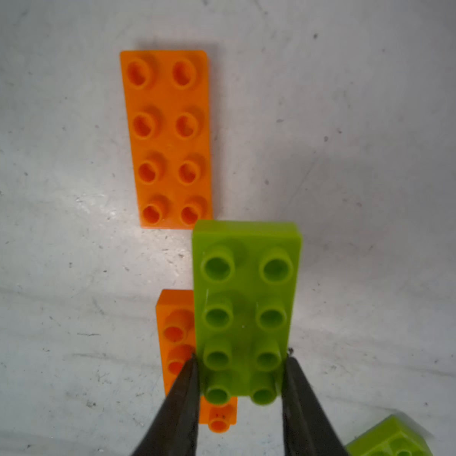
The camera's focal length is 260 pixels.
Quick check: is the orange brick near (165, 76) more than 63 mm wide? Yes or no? no
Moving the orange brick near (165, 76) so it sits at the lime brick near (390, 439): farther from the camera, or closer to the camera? farther
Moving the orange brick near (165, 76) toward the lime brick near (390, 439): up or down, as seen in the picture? down
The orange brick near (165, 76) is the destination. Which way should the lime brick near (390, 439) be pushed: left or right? left
